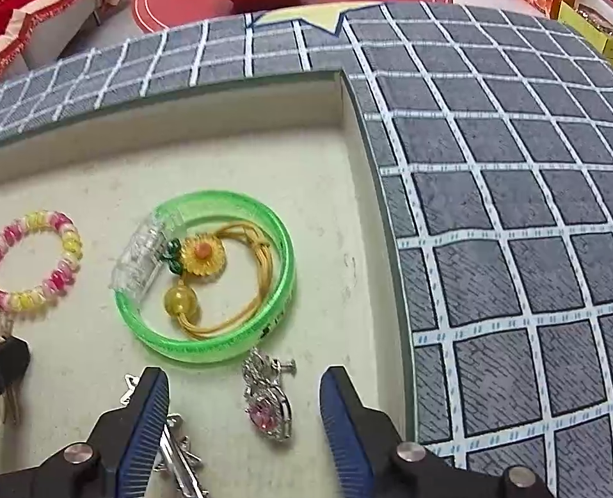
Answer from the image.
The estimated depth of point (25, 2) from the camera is 39.3 inches.
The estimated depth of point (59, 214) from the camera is 7.1 inches.
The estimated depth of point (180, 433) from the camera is 5.0 inches.
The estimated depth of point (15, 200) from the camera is 8.0 inches.
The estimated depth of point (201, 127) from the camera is 8.0 inches.
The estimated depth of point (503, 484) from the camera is 2.6 inches.
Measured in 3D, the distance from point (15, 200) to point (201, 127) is 5.3 inches.
